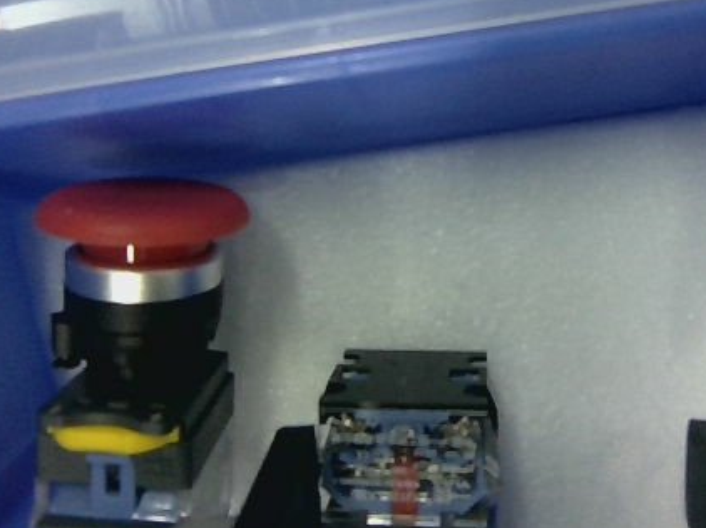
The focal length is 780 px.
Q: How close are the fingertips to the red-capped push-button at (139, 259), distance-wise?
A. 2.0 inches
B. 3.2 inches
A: B.
